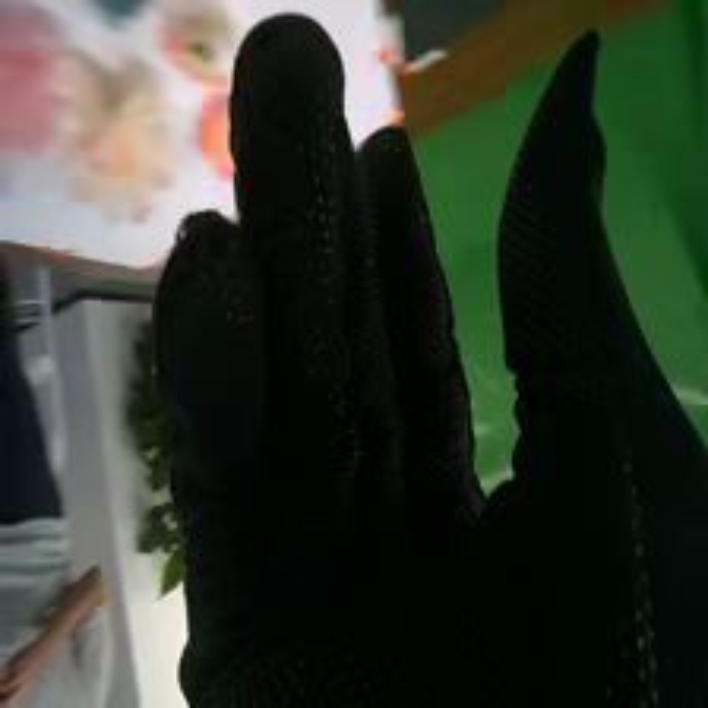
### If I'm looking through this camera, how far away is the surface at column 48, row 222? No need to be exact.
It's 27 cm away.

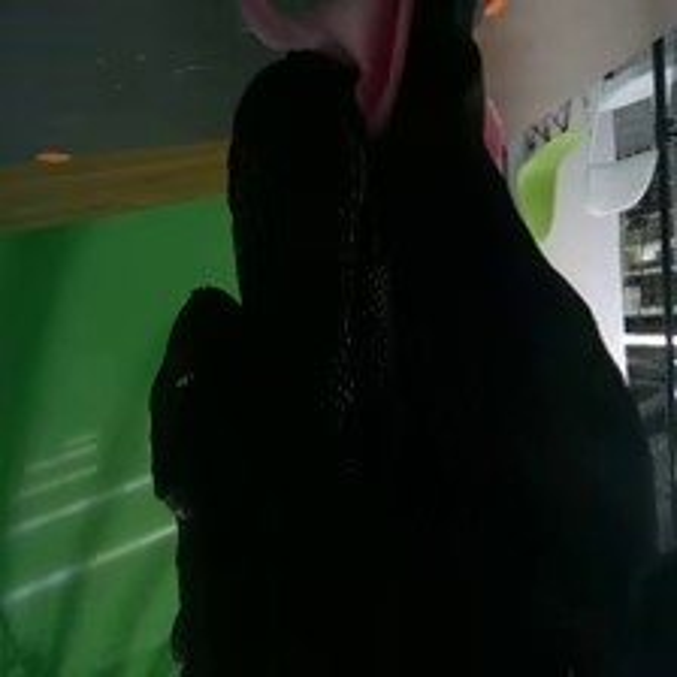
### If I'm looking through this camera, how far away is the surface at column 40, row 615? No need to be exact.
It's 110 cm away.

